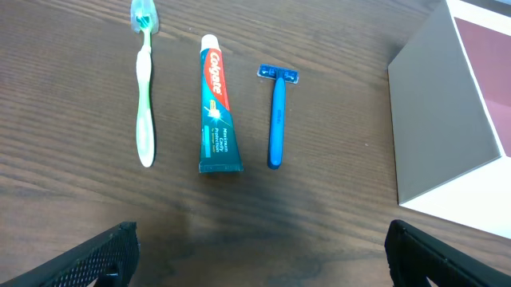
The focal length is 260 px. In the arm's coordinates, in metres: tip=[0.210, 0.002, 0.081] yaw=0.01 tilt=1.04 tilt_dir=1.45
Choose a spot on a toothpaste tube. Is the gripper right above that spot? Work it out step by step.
Toothpaste tube: pixel (220, 159)
Spot straight below the gripper: (225, 268)
Gap right in the picture ≈ -0.010 m
Gap up in the picture ≈ 0.076 m
Picture right, in the arm's axes = (cos(yaw), sin(yaw)) = (cos(0.01), sin(0.01)) = (1.000, 0.010)
Picture up, in the arm's axes = (-sin(yaw), cos(yaw)) = (-0.010, 1.000)
Move = gap right × picture right + gap up × picture up = -0.010 × (1.000, 0.010) + 0.076 × (-0.010, 1.000) = (-0.011, 0.076) m
Target = tip + move = (0.210, 0.002) + (-0.011, 0.076) = (0.199, 0.078) m
Length of the move = √((-0.011)² + 0.076²) = 0.077 m
Lined up (within 0.02 m)? 0.077 ≥ 0.02, so no
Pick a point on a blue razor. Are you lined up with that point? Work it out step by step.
Blue razor: pixel (283, 75)
Spot straight below the gripper: (225, 268)
Gap right in the picture ≈ 0.046 m
Gap up in the picture ≈ 0.181 m
Picture right, in the arm's axes = (cos(yaw), sin(yaw)) = (cos(0.01), sin(0.01)) = (1.000, 0.010)
Picture up, in the arm's axes = (-sin(yaw), cos(yaw)) = (-0.010, 1.000)
Move = gap right × picture right + gap up × picture up = 0.046 × (1.000, 0.010) + 0.181 × (-0.010, 1.000) = (0.044, 0.181) m
Target = tip + move = (0.210, 0.002) + (0.044, 0.181) = (0.254, 0.183) m
Length of the move = √(0.044² + 0.181²) = 0.186 m
Lined up (within 0.02 m)? 0.186 ≥ 0.02, so no
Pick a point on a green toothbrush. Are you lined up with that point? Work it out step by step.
Green toothbrush: pixel (144, 16)
Spot straight below the gripper: (225, 268)
Gap right in the picture ≈ -0.099 m
Gap up in the picture ≈ 0.224 m
Picture right, in the arm's axes = (cos(yaw), sin(yaw)) = (cos(0.01), sin(0.01)) = (1.000, 0.010)
Picture up, in the arm's axes = (-sin(yaw), cos(yaw)) = (-0.010, 1.000)
Move = gap right × picture right + gap up × picture up = -0.099 × (1.000, 0.010) + 0.224 × (-0.010, 1.000) = (-0.101, 0.223) m
Target = tip + move = (0.210, 0.002) + (-0.101, 0.223) = (0.109, 0.225) m
Length of the move = √((-0.101)² + 0.223²) = 0.245 m
Lined up (within 0.02 m)? 0.245 ≥ 0.02, so no
